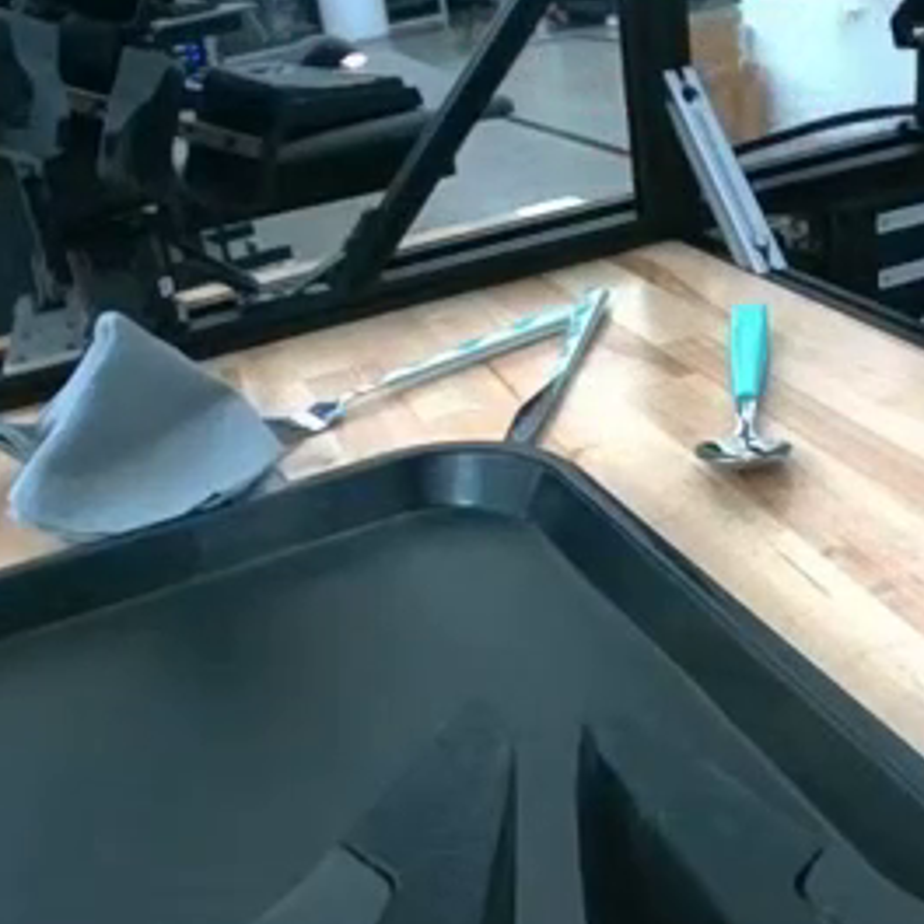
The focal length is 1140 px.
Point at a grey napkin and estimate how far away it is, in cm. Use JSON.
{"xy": [145, 449], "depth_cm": 49.9}
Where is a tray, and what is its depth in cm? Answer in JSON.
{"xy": [131, 757], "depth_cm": 35.8}
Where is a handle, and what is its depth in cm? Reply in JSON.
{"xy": [747, 334], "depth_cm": 56.0}
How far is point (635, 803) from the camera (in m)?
0.09
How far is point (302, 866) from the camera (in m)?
0.30
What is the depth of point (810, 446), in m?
0.47
